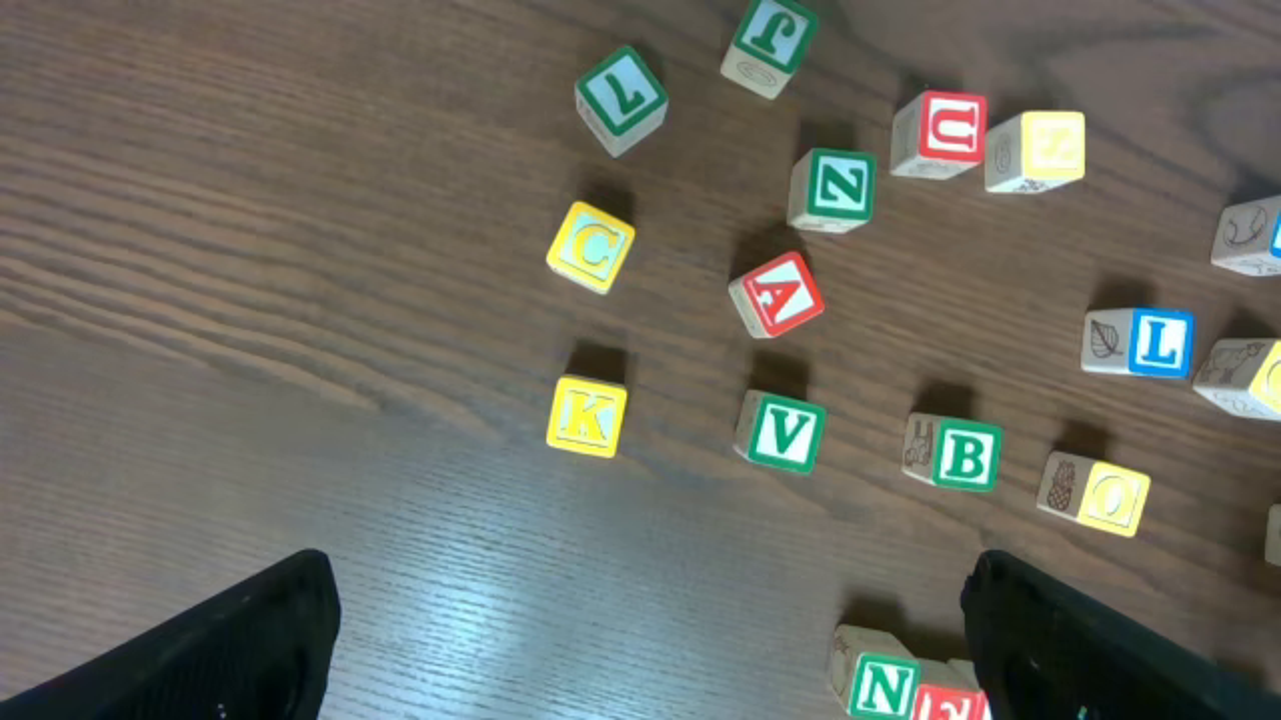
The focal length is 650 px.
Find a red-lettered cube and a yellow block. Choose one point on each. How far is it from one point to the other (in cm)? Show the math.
Red-lettered cube: pixel (941, 123), depth ≈ 28.6 cm
Yellow block: pixel (593, 239), depth ≈ 27.6 cm
Gap across the image ≈ 16.2 cm
Depth gap = 28.6 - 27.6 = 1.0 cm
Distance = √(gap across the image² + depth gap²) = √(16.2² + 1.0²) = 16.2 cm
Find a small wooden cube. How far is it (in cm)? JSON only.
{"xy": [621, 97], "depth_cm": 27.6}
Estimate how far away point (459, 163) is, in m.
0.301
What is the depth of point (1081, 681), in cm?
6.7
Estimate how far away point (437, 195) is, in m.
0.301
